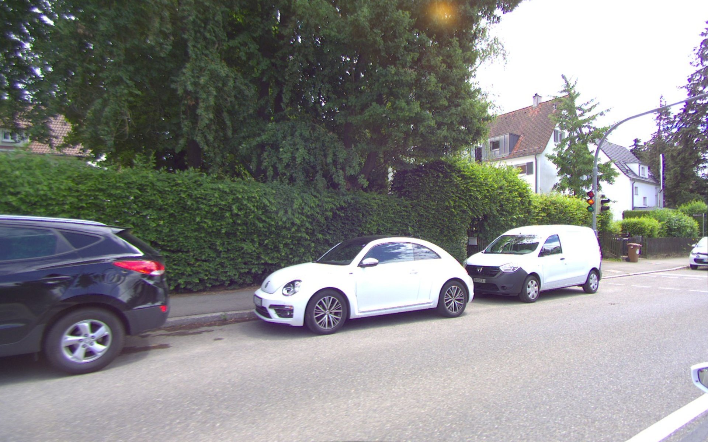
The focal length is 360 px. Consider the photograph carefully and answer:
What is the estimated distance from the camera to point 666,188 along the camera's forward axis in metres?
45.0

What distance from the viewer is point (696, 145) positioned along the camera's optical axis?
39.3m

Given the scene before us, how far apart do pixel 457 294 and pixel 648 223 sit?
72.6 feet

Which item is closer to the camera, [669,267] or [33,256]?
[33,256]

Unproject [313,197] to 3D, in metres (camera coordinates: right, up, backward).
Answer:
(-1.12, 0.64, -9.39)

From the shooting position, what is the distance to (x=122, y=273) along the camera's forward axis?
4224mm

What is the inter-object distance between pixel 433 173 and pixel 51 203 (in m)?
9.74

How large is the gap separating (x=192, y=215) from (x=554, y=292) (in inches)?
353

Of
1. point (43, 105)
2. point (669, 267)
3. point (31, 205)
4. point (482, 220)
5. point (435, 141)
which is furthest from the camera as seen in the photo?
point (669, 267)

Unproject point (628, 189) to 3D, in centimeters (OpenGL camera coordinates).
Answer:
(2870, 348, -3841)

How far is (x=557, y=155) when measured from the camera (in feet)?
83.4

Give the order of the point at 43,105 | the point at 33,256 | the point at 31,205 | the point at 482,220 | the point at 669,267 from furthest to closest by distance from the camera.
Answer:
the point at 669,267, the point at 482,220, the point at 43,105, the point at 31,205, the point at 33,256

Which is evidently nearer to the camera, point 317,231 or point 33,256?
point 33,256

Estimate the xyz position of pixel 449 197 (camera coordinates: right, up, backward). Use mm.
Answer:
(3074, 814, -12002)

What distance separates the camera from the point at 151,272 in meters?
4.55

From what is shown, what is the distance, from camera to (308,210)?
9.26 meters

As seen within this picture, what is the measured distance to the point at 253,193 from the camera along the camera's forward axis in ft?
27.9

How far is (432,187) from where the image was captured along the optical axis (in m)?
11.7

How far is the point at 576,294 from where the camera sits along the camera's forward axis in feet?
29.3

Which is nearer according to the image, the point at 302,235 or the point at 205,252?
the point at 205,252

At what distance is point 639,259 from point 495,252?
15.1 metres

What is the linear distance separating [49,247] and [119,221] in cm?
370

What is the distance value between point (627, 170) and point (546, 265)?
39.9 m
